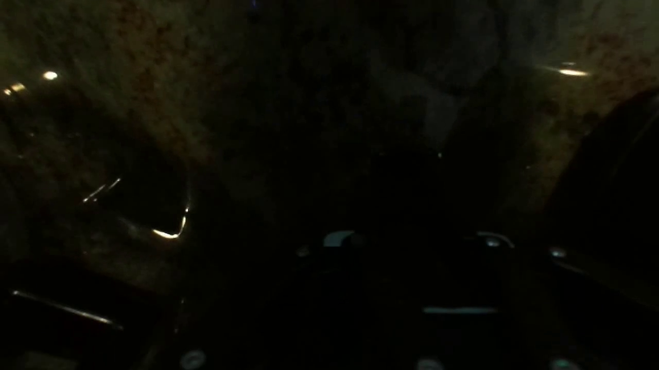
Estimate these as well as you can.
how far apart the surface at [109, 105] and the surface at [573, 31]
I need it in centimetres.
21.4
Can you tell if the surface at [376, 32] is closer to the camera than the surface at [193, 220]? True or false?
True.
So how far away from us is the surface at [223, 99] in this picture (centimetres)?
17.4
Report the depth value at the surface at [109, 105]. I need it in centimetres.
17.1
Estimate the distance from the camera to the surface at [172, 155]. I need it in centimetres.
18.4
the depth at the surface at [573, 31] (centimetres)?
17.3
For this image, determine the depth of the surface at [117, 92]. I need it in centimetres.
16.9
